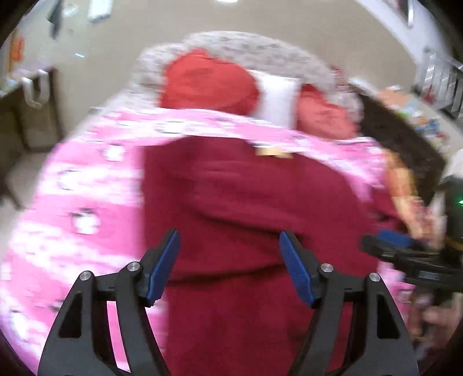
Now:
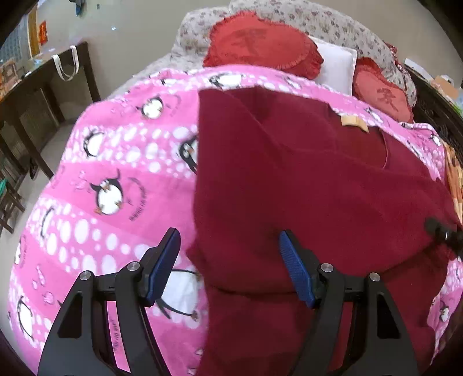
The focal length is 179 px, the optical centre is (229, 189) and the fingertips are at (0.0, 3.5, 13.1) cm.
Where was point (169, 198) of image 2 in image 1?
[135, 223]
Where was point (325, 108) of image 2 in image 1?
[244, 145]
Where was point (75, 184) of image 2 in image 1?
[55, 211]
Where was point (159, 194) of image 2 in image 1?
[126, 219]
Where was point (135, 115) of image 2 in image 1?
[100, 157]
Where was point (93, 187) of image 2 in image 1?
[71, 214]
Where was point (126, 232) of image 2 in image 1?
[104, 248]
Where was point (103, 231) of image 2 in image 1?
[85, 247]
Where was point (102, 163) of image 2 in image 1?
[77, 196]
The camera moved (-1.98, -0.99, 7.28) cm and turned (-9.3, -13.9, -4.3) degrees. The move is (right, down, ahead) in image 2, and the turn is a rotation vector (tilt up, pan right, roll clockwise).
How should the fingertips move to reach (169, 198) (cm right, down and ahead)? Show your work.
Same point in image 1: (135, 223)
Lens distortion: too large to triangulate
Depth by eye ≈ 16.8 cm
Right of the camera ≈ -5.8 cm
Down from the camera ≈ 0.9 cm
Offset = (right, down, depth) - fingertips = (-5.8, 0.9, 16.8) - (0.0, 3.5, 13.1) = (-5.8, -2.6, 3.7) cm
Would the fingertips close on that exact spot? no
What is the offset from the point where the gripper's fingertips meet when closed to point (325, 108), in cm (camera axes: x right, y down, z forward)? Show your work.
Same point in image 1: (244, 145)
Lens distortion: too large to triangulate
Depth by eye ≈ 19.3 cm
Right of the camera ≈ 12.8 cm
Down from the camera ≈ -10.6 cm
Offset = (right, down, depth) - fingertips = (12.8, -10.6, 19.3) - (0.0, 3.5, 13.1) = (12.8, -14.1, 6.2) cm
Would the fingertips close on that exact spot? no
